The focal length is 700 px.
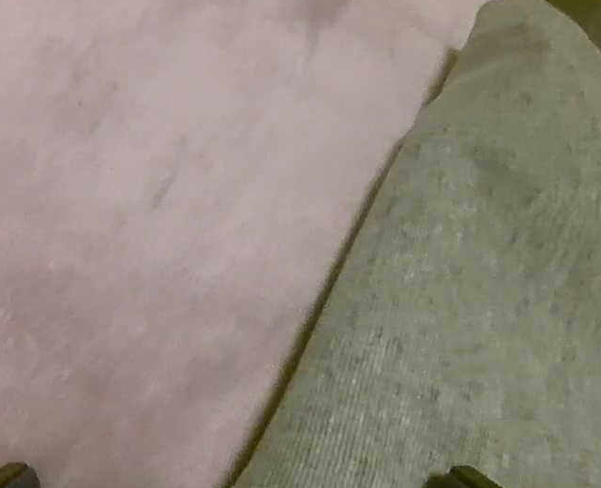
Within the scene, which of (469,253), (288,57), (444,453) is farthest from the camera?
(288,57)

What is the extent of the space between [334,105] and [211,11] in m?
0.061

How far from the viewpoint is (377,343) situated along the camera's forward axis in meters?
0.188

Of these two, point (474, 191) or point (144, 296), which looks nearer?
point (144, 296)

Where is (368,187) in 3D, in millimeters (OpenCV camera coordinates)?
(25, -21, 258)

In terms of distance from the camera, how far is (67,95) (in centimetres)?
21.1

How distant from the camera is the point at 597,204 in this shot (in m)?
0.251

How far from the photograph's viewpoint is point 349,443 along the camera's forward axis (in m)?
0.166

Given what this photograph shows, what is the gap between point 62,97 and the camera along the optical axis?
8.23 inches

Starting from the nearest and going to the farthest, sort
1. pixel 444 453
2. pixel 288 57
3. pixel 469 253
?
1. pixel 444 453
2. pixel 469 253
3. pixel 288 57

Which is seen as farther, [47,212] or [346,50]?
[346,50]

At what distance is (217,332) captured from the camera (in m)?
0.193

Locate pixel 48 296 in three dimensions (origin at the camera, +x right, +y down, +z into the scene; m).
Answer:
(-0.064, 0.013, 0.172)

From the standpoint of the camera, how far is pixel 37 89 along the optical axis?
20.5 cm

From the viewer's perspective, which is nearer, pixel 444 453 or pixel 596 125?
pixel 444 453

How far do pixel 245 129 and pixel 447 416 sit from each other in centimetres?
11.8

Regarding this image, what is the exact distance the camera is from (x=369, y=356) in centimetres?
18.5

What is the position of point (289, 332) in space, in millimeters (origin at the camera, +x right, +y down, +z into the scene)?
(-3, 26, 205)

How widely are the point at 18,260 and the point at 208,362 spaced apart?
5.8 cm

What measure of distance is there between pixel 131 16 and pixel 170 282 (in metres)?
0.111

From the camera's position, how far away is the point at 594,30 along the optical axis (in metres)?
1.130

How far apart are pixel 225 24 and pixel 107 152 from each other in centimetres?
8.9

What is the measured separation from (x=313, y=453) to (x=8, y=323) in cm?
8.1
